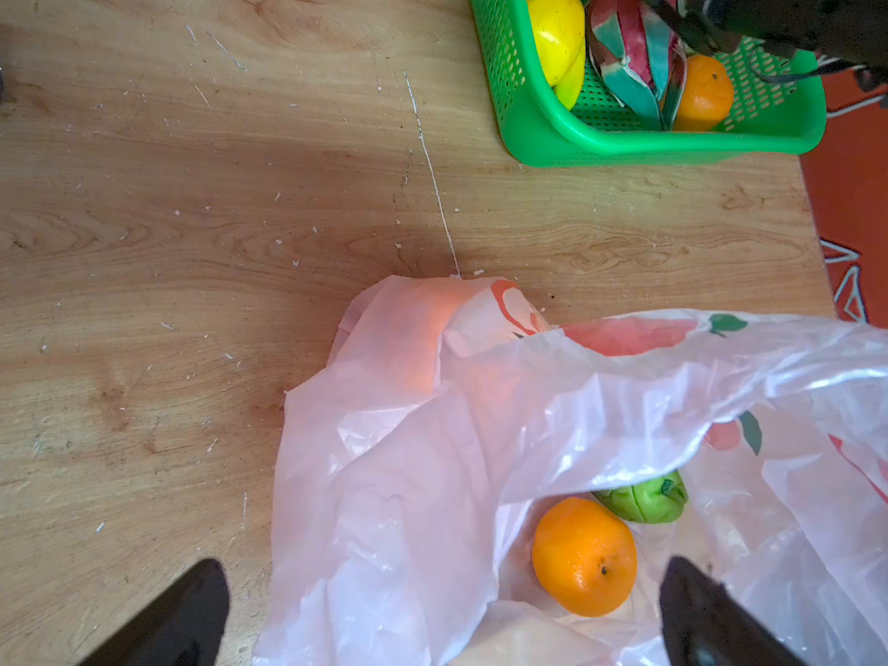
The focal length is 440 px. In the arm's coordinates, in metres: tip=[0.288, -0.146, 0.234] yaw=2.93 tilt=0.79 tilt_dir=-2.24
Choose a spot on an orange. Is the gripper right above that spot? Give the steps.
Orange: at (582, 540)
Going straight down, the gripper lands at: (303, 487)
Error right in the image: about 0.159 m
Error up in the image: about -0.029 m
Image right, in the arm's axes = (cos(yaw), sin(yaw)) = (cos(2.93), sin(2.93)) = (-0.978, 0.210)
Image up, in the arm's axes = (-sin(yaw), cos(yaw)) = (-0.210, -0.978)
Move = error right * image right + error up * image up = 0.159 * (-0.978, 0.210) + (-0.029) * (-0.210, -0.978) = (-0.149, 0.062) m
New position = tip + move = (0.288, -0.146) + (-0.149, 0.062) = (0.139, -0.084) m
Length of the move = sqrt((-0.149)^2 + 0.062^2) = 0.161 m
Lined up (within 0.02 m)? 0.161 >= 0.02, so no
